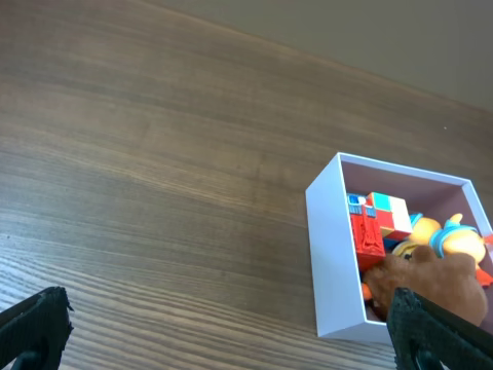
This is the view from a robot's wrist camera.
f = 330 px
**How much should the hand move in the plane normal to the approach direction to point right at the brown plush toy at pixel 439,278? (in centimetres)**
21.6 to the right, then 16.4 down

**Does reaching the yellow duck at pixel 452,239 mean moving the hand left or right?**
right

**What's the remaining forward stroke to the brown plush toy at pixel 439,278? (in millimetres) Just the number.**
195

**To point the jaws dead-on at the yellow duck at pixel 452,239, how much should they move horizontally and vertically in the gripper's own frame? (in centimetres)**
25.6 to the right, then 15.2 down

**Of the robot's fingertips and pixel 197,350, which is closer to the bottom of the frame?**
pixel 197,350

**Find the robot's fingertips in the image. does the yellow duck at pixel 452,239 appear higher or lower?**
higher

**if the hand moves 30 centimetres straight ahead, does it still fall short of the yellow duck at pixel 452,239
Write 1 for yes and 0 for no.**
0

